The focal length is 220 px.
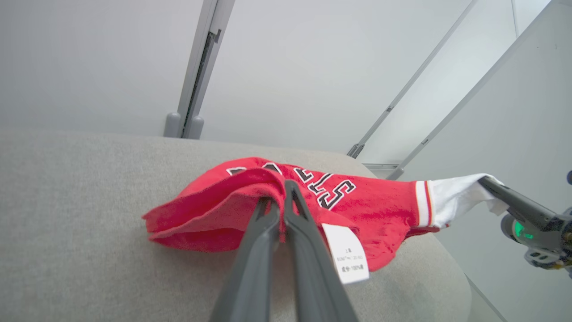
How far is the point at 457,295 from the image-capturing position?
438mm

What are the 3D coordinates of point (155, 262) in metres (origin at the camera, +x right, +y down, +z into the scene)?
(-0.133, 0.093, 0.218)

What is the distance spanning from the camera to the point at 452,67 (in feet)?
4.181

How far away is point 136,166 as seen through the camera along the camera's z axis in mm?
306

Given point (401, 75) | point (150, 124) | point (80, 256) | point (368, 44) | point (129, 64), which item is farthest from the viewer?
point (401, 75)

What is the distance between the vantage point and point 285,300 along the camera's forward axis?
251mm

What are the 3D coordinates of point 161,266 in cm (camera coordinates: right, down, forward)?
(-12.6, 9.7, 21.9)

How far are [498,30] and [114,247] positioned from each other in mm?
1980

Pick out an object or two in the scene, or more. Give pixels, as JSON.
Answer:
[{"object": "white label", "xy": [346, 257]}]

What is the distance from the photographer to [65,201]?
225 millimetres

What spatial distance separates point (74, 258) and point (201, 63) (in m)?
0.596

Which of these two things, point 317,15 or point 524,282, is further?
point 524,282

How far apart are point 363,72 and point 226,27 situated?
0.632m

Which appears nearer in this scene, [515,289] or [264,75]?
[264,75]

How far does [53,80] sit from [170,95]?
0.257 metres

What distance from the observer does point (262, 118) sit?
869mm

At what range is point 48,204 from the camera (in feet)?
0.703

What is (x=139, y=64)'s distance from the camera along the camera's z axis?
0.543 metres
